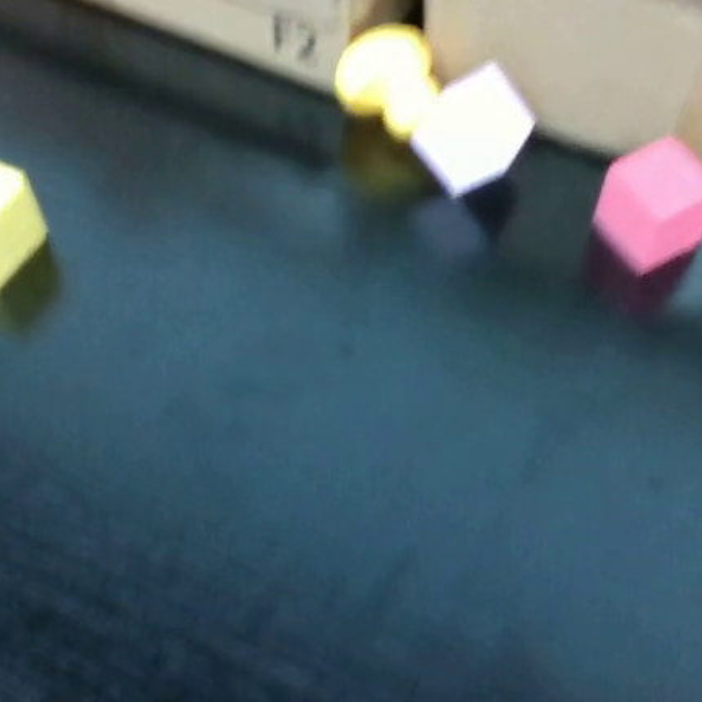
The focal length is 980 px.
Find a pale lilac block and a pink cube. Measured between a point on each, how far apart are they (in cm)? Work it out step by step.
Pale lilac block: pixel (472, 127), depth ≈ 46.4 cm
Pink cube: pixel (657, 199), depth ≈ 42.6 cm
Offset in the image plane ≈ 8.8 cm
Depth offset = 46.4 - 42.6 = 3.8 cm
Distance = √(offset in the image plane² + depth offset²) = √(8.8² + 3.8²) = 9.6 cm
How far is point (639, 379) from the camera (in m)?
0.413
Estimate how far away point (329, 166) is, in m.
0.474
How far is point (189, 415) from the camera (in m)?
0.390
